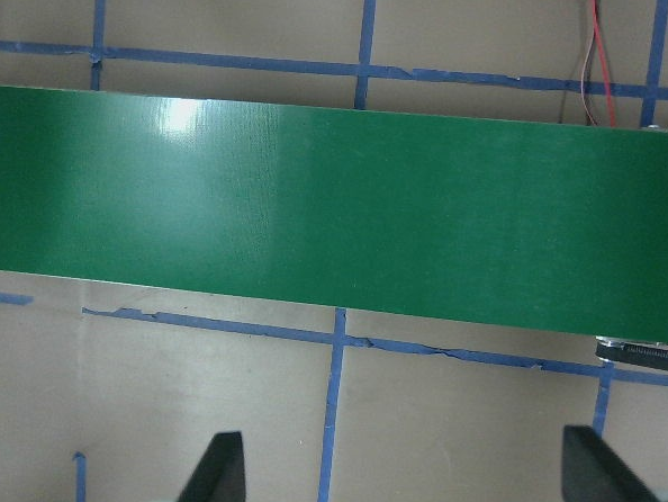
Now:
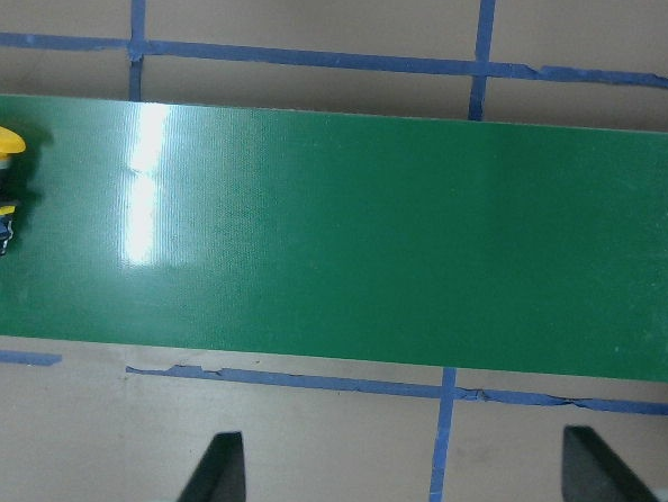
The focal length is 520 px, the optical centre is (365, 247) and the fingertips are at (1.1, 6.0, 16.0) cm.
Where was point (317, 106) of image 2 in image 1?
[234, 99]
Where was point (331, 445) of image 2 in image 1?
[243, 380]
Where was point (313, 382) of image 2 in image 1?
[228, 326]
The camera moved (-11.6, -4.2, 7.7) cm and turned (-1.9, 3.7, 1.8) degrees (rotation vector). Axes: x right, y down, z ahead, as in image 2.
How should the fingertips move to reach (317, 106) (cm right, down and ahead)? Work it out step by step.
Same point in image 1: (234, 99)
Lens distortion: small
Without the rotation = (234, 99) rotated by (1.9, -3.7, -1.8) degrees = (191, 82)
Disparity in x = 191 - 317 = -126 px
Pixels from centre = 191 - 365 = -174 px
Depth = (focal length * move right - pixels from centre * move ahead) / disparity = (520 * (-11.6) - (-174) * 7.7) / (-126) = (-6032 - (-1339.8)) / (-126) = -4692.2 / (-126) = 37.2 cm
Right of the camera = (x - centre x) * depth / focal length = (317 - 365) * 37.2 / 520 = -3.4 cm
Down from the camera = (y - centre y) * depth / focal length = (106 - 247) * 37.2 / 520 = -10.1 cm
From the fingertips = (right, down, depth) - fingertips = (-3.4, -10.1, 37.2) - (1.1, 6.0, 16.0) = (-4.5, -16.1, 21.2) cm
Is that point where the fingertips would close? no
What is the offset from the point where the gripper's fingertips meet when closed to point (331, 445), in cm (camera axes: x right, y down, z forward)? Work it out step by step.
Same point in image 1: (243, 380)
Lens distortion: small
Without the rotation = (243, 380) rotated by (1.9, -3.7, -1.8) degrees = (212, 368)
Disparity in x = 212 - 331 = -119 px
Pixels from centre = 212 - 365 = -153 px
Depth = (focal length * move right - pixels from centre * move ahead) / disparity = (520 * (-11.6) - (-153) * 7.7) / (-119) = (-6032 - (-1178.1)) / (-119) = -4853.9 / (-119) = 40.8 cm
Right of the camera = (x - centre x) * depth / focal length = (331 - 365) * 40.8 / 520 = -2.7 cm
Down from the camera = (y - centre y) * depth / focal length = (445 - 247) * 40.8 / 520 = 15.5 cm
From the fingertips = (right, down, depth) - fingertips = (-2.7, 15.5, 40.8) - (1.1, 6.0, 16.0) = (-3.8, 9.5, 24.8) cm
Is that point where the fingertips would close? no
